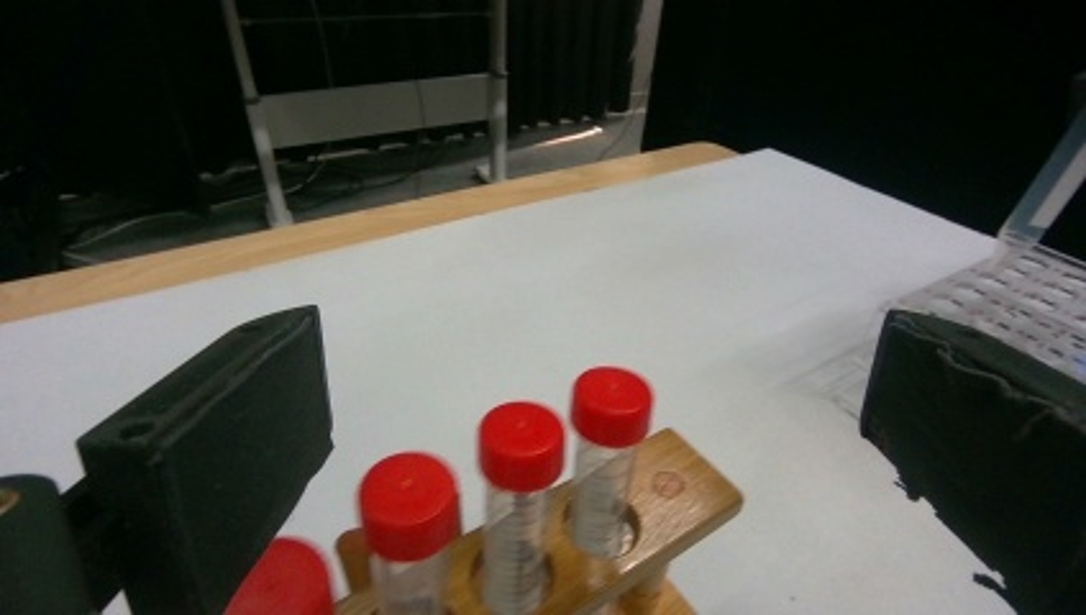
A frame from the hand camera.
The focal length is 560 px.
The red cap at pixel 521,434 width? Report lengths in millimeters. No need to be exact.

18 mm

